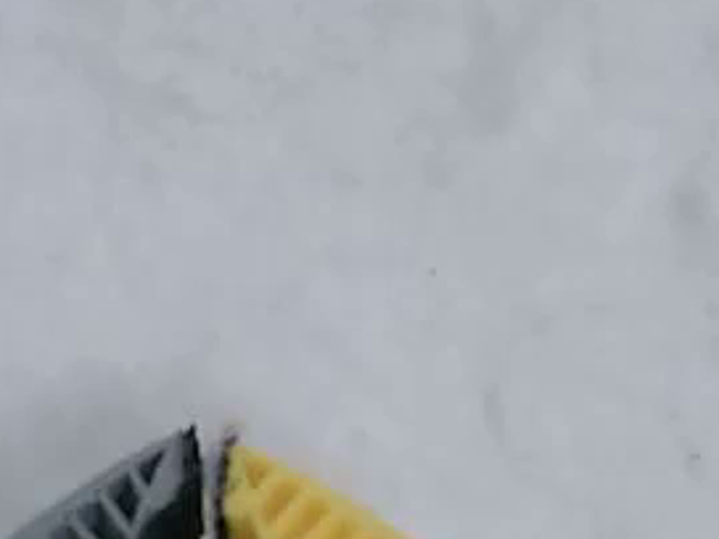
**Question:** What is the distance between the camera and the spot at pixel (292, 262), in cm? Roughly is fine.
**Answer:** roughly 15 cm

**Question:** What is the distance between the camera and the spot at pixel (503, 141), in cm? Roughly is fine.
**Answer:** roughly 15 cm

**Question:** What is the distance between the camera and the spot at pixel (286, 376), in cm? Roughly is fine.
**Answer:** roughly 15 cm

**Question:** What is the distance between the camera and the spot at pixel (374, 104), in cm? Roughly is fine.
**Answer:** roughly 16 cm

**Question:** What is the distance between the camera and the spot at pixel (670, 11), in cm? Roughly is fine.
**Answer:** roughly 15 cm

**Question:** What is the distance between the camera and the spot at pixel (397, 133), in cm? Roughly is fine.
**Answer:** roughly 15 cm

